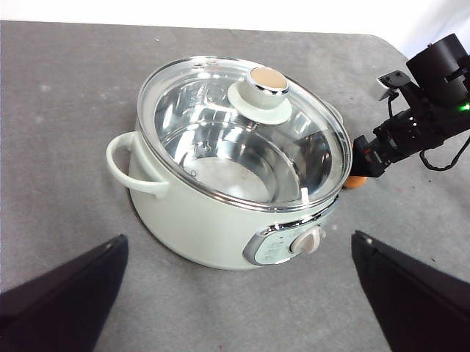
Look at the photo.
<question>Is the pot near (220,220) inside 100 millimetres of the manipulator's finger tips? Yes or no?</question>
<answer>No.</answer>
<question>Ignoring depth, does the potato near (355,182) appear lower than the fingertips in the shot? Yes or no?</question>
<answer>No.</answer>
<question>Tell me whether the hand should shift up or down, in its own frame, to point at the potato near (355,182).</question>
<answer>Down.</answer>
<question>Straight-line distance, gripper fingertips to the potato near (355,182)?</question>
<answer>44 centimetres.</answer>
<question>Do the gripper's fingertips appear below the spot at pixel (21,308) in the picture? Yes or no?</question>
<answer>No.</answer>
